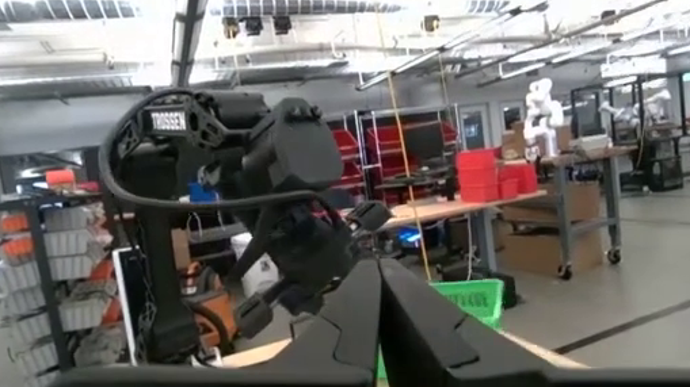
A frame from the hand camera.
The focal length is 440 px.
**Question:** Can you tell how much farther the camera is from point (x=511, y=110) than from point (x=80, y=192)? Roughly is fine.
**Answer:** 2.7 m

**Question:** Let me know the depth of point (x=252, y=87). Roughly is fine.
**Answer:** 4.9 m

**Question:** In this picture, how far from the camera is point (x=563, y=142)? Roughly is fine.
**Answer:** 3.4 m

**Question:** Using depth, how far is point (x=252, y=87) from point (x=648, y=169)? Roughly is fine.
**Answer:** 4.8 m

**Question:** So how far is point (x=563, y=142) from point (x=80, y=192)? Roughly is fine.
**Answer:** 3.4 m

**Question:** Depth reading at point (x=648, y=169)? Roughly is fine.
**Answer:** 5.3 m

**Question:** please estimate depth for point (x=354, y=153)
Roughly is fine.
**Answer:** 4.3 m

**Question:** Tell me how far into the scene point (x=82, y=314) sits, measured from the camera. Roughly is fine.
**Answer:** 2.3 m

